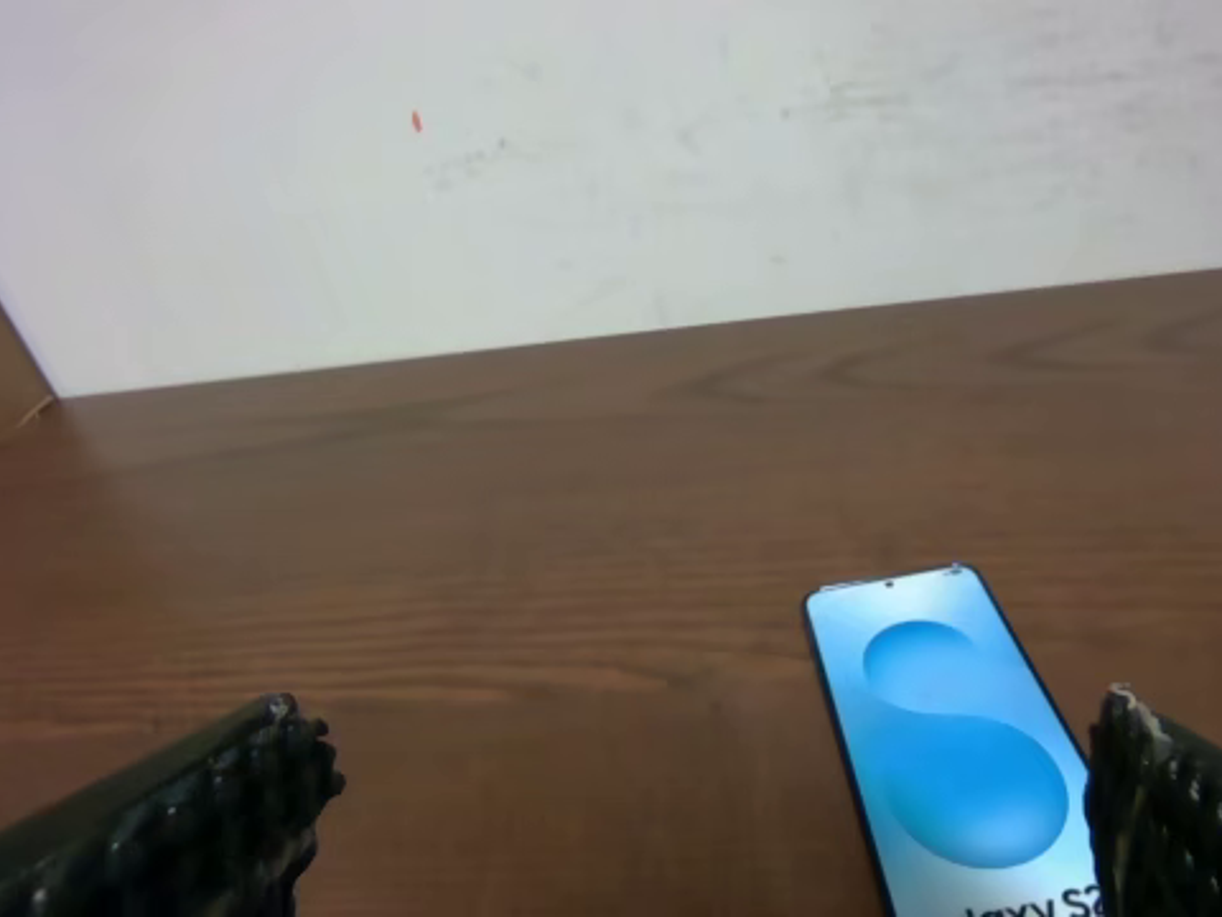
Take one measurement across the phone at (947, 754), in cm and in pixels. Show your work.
Real size ≈ 7.4 cm
Edge pixels: (850, 782), (1063, 722)
Apparent size = √((1063 − 850)² + (782 − 722)²) = 221 px
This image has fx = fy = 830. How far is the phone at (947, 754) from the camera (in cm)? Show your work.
Depth = focal length × real size ÷ apparent size = 830 × 7.4 ÷ 221 = 27.8 cm
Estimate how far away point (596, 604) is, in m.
0.364
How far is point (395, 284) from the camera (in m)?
0.595
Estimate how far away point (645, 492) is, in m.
0.434
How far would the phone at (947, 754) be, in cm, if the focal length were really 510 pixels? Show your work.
Depth = focal length × real size ÷ apparent size = 510 × 7.4 ÷ 221 = 17.1 cm
